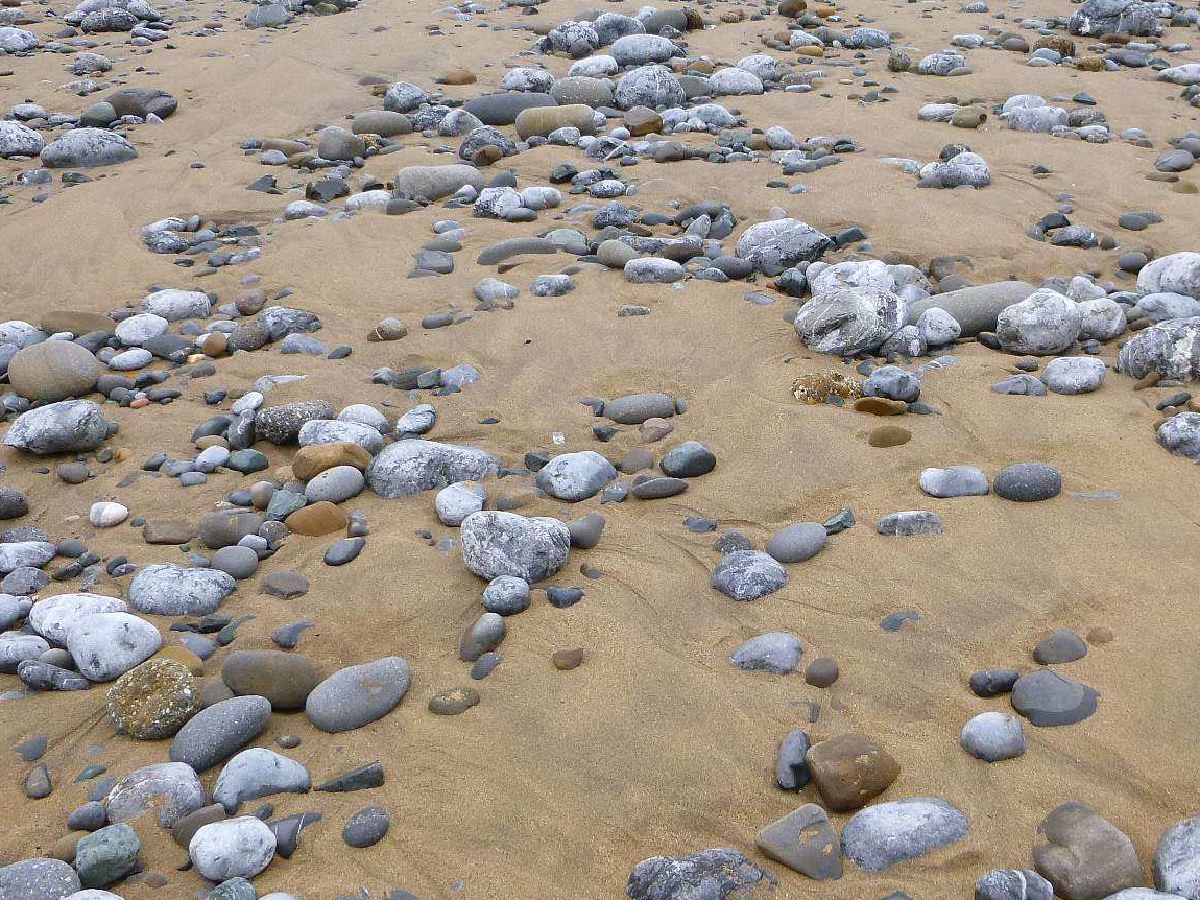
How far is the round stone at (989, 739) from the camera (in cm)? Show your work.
Edges: (960, 736), (1024, 736)
Physical size ≈ 11.3 cm
Apparent size = 1024 - 960 = 64 px
Focal length ≈ 1280 px
Distance = focal length × physical size / apparent size = 1280 × 11.3 / 64 = 226.0 cm
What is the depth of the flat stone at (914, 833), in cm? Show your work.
Edges: (844, 852), (958, 809)
Physical size ≈ 20.0 cm
Apparent size = √((958 - 844)² + (852 - 809)²) = 122 px
Distance = focal length × physical size / apparent size = 1280 × 20.0 / 122 = 209.8 cm
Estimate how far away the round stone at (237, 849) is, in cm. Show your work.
Edges: (188, 849), (275, 849)
Physical size ≈ 14.2 cm
Apparent size = 275 - 188 = 87 px
Distance = focal length × physical size / apparent size = 1280 × 14.2 / 87 = 208.9 cm
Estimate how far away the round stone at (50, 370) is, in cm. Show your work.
Edges: (9, 382), (105, 366)
Physical size ≈ 27.1 cm
Apparent size = √((105 - 9)² + (382 - 366)²) = 97 px
Distance = focal length × physical size / apparent size = 1280 × 27.1 / 97 = 357.6 cm
